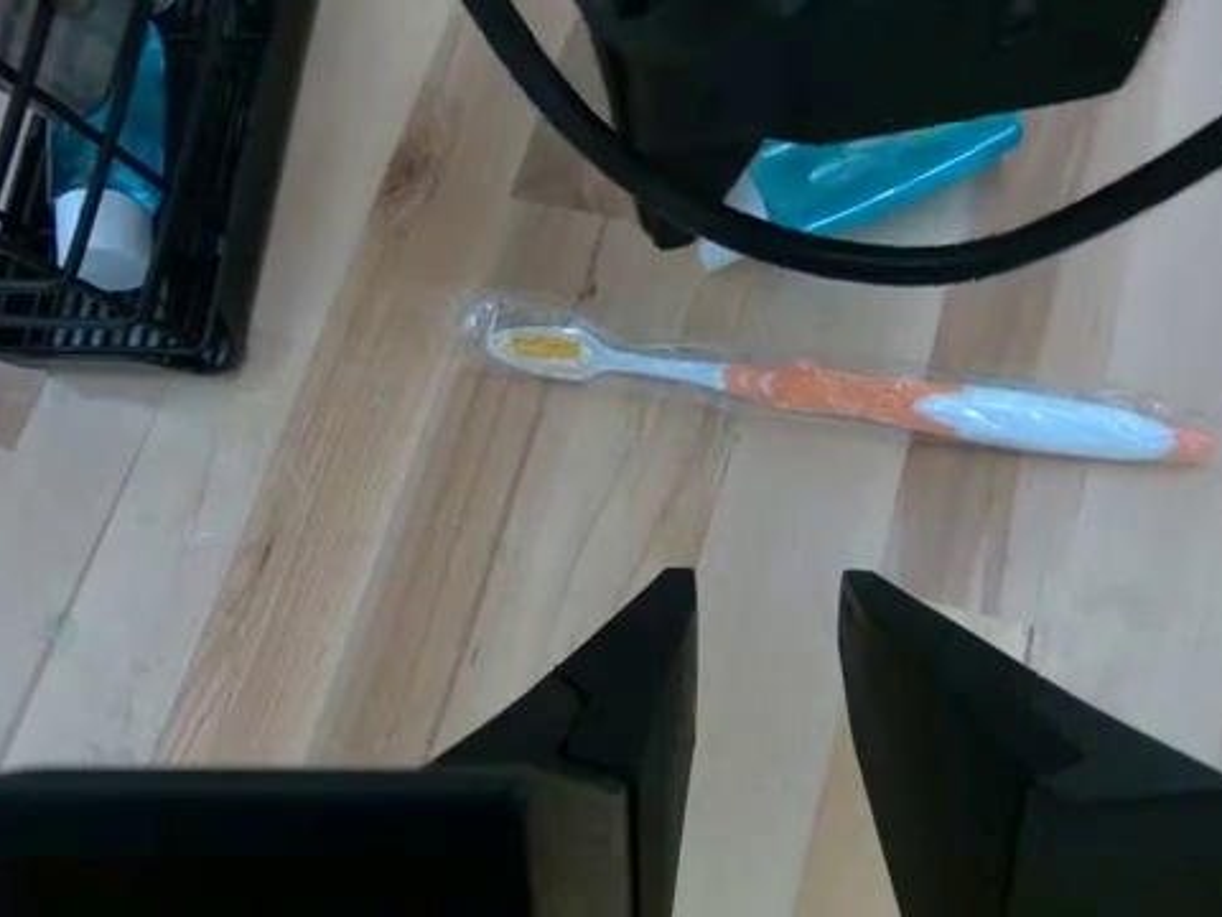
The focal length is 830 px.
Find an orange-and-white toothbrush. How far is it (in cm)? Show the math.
Position in the image: (1004, 419)
Edge pixels: (484, 343), (1209, 447)
Apparent span = sqrt((1209 - 484)^2 + (447 - 343)^2) = 732 px
True span: about 19.2 cm
Distance = focal length * true span / apparent span = 830 * 19.2 / 732 = 21.8 cm
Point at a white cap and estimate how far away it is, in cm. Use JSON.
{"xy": [115, 263], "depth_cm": 23.5}
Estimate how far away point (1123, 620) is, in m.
0.19
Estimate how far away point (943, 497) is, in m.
0.21
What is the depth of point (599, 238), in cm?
24.1
